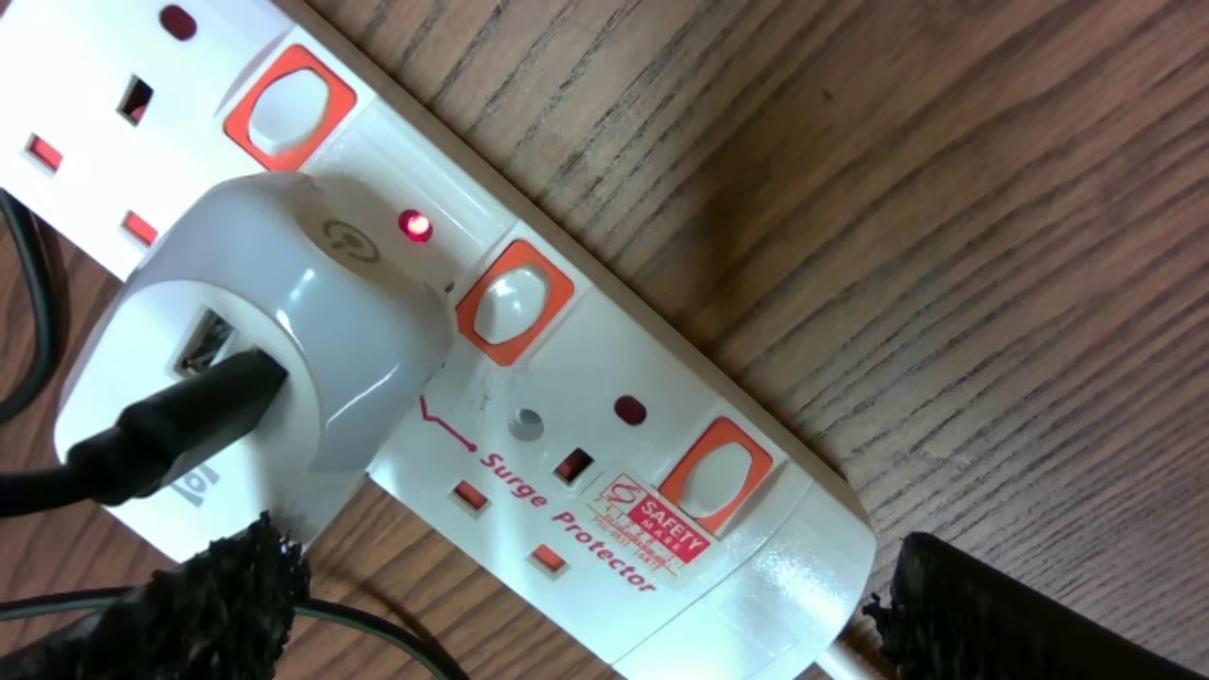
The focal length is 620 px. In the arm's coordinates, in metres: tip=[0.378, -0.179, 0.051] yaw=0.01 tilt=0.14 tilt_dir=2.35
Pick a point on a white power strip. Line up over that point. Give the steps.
White power strip: pixel (586, 456)
Spot straight below the gripper: (613, 462)
Error right in the image: about -0.005 m
Error up in the image: about 0.001 m
Image right, in the arm's axes = (cos(yaw), sin(yaw)) = (cos(0.01), sin(0.01)) = (1.000, 0.010)
Image up, in the arm's axes = (-sin(yaw), cos(yaw)) = (-0.010, 1.000)
Move = error right * image right + error up * image up = -0.005 * (1.000, 0.010) + 0.001 * (-0.010, 1.000) = (-0.005, 0.001) m
Goal = tip + move = (0.378, -0.179) + (-0.005, 0.001) = (0.373, -0.178) m
Distance to move = sqrt((-0.005)^2 + 0.001^2) = 0.005 m
Already lined up (within 0.02 m)? 0.005 < 0.02, so yes
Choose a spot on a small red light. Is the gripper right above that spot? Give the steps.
Small red light: pixel (412, 223)
Spot straight below the gripper: (613, 462)
Error right in the image: about -0.039 m
Error up in the image: about 0.046 m
Image right, in the arm's axes = (cos(yaw), sin(yaw)) = (cos(0.01), sin(0.01)) = (1.000, 0.010)
Image up, in the arm's axes = (-sin(yaw), cos(yaw)) = (-0.010, 1.000)
Move = error right * image right + error up * image up = -0.039 * (1.000, 0.010) + 0.046 * (-0.010, 1.000) = (-0.039, 0.046) m
Goal = tip + move = (0.378, -0.179) + (-0.039, 0.046) = (0.339, -0.133) m
Distance to move = sqrt((-0.039)^2 + 0.046^2) = 0.060 m
Lined up (within 0.02 m)? 0.060 >= 0.02, so no
